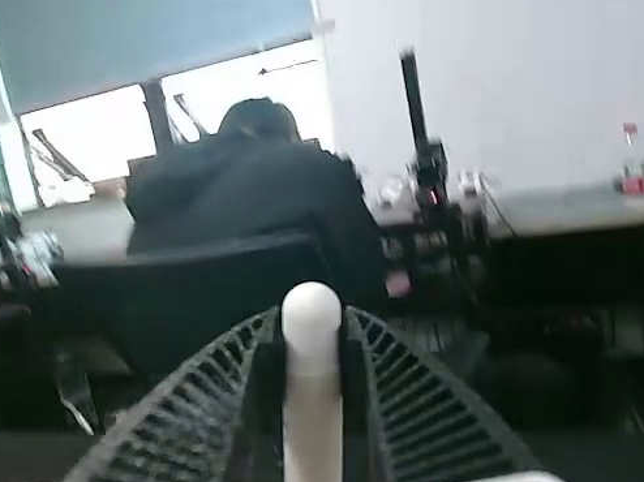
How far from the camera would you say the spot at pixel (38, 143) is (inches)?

Maybe 104.2 in.

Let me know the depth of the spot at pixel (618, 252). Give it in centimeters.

That's 139.6 cm.

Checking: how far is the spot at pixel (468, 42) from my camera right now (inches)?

Its depth is about 66.0 in.

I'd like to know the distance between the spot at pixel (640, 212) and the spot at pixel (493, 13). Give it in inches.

Around 27.1 in, point to point.

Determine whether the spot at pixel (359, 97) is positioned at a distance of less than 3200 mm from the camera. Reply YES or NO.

YES

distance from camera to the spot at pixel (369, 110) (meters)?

Close to 1.859 m.

